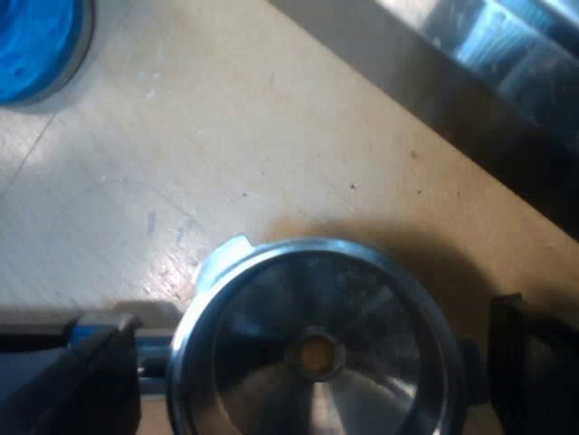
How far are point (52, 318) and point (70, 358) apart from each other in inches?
3.19

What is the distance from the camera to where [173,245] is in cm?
15.5

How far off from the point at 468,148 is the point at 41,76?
113 mm

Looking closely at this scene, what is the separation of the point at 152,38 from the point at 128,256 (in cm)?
6.1

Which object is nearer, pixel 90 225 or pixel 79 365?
pixel 79 365

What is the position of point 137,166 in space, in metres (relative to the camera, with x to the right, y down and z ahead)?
(-0.045, -0.017, 0.156)

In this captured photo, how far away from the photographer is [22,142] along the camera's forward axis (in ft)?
0.524

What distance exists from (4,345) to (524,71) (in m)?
0.128

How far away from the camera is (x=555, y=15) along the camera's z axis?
8.9 centimetres

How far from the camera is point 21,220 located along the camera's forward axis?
6.31 inches

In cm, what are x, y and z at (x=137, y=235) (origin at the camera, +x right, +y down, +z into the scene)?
(-4.5, 0.2, 15.6)

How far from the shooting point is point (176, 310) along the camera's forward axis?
155mm

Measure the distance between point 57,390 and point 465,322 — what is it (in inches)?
4.08

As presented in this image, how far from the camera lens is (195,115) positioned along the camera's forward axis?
6.04 inches

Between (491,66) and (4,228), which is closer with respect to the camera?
(491,66)

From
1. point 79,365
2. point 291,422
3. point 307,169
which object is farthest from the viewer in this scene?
point 307,169

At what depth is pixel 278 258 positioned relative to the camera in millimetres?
117

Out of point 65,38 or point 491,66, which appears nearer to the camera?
point 491,66

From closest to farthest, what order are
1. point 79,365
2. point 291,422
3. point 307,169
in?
point 79,365, point 291,422, point 307,169

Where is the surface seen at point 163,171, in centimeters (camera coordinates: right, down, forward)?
(-3.8, -1.6, 15.5)

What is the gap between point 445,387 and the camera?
0.369ft

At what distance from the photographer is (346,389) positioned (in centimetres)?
13.3

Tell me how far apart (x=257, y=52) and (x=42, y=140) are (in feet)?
0.218
